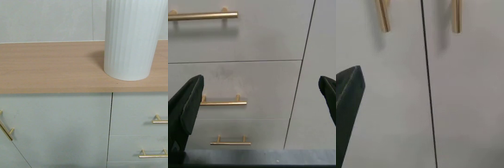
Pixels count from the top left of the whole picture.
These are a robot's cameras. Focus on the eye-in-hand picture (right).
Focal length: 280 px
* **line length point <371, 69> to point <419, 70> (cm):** 6
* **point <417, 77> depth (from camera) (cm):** 39
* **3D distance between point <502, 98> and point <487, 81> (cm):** 5
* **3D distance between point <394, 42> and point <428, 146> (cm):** 24
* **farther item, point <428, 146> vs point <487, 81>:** point <428, 146>
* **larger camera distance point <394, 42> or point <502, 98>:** point <502, 98>
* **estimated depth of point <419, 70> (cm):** 38
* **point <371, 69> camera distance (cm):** 38
